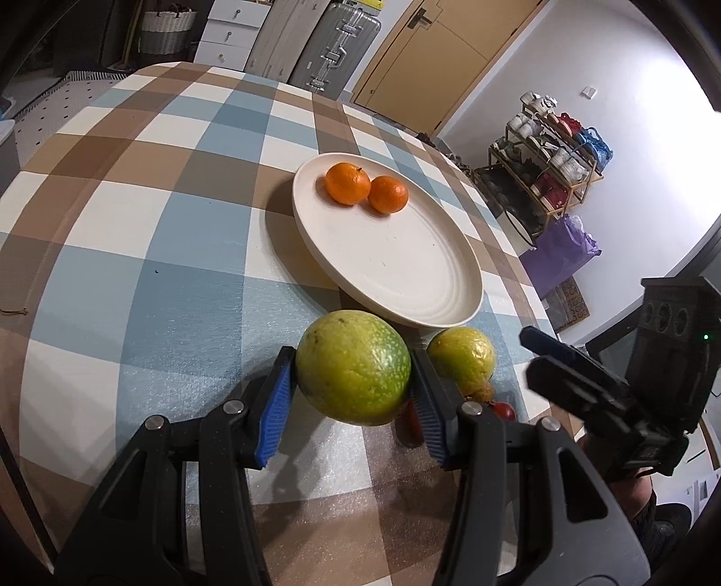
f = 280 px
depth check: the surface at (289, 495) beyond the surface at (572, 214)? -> No.
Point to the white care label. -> I don't see the white care label anywhere in the frame.
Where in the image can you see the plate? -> (464, 311)
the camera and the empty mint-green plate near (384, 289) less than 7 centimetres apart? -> I can't answer that: there isn't an empty mint-green plate in the photo.
